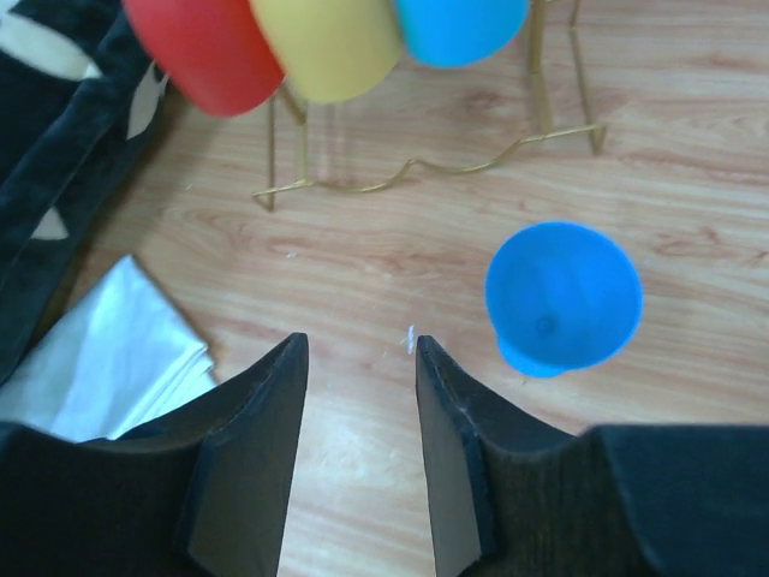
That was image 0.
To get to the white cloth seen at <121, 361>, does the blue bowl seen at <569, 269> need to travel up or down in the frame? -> down
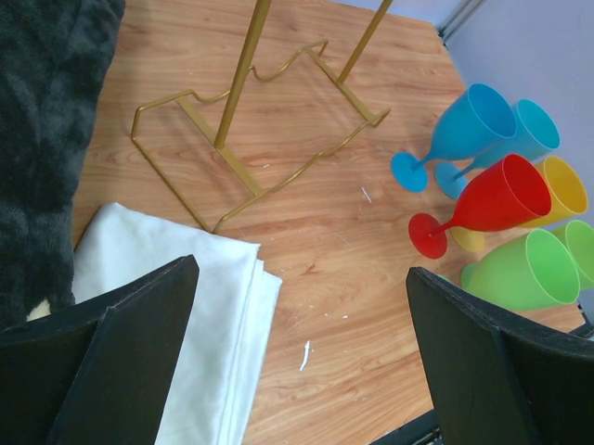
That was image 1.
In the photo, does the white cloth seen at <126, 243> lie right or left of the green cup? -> left
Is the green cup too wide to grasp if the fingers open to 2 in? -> yes
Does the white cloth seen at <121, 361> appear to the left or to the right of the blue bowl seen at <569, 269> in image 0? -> left
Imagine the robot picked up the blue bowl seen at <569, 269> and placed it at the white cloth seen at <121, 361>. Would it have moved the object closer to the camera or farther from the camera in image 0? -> farther
